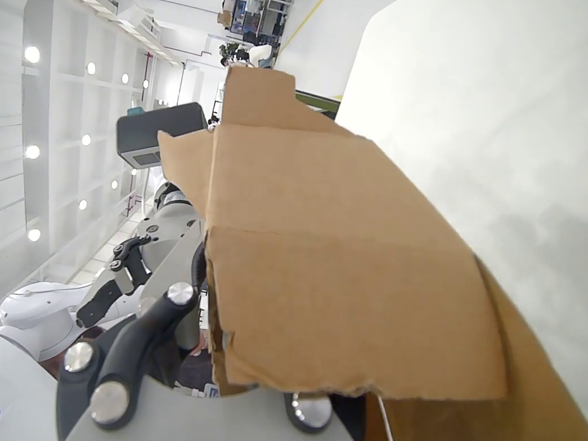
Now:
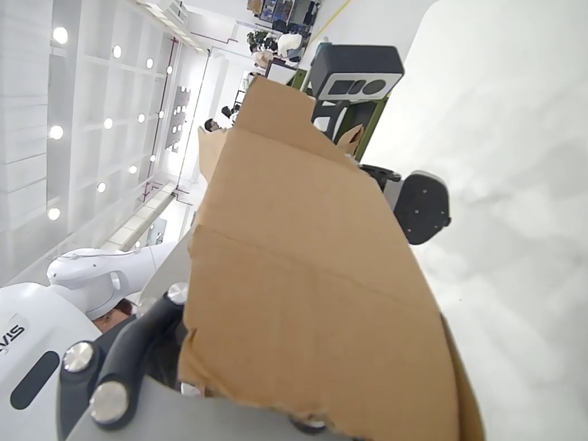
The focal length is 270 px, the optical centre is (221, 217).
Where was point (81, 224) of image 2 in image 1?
[63, 243]
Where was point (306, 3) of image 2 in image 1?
[274, 15]
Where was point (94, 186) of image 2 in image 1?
[75, 204]
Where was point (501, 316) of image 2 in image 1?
hidden
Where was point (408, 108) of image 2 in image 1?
[358, 122]
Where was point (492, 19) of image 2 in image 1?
[429, 30]
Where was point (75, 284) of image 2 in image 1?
[27, 324]
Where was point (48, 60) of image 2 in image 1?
[20, 80]
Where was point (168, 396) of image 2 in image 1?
on the gripper
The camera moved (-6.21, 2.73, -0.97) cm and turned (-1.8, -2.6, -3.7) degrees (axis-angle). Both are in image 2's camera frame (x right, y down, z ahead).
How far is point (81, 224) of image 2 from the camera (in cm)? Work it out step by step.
In image 1: (63, 243)
Lens distortion: small
Without the rotation = (63, 243) rotated by (1.8, 2.6, 3.7) degrees = (78, 224)
Disparity in x = 78 − 81 = -3 px, too small to triangulate
Depth by eye ≈ 563.9 cm
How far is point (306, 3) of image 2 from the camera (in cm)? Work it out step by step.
In image 1: (274, 15)
Lens distortion: too large to triangulate
Depth by eye ≈ 463.0 cm
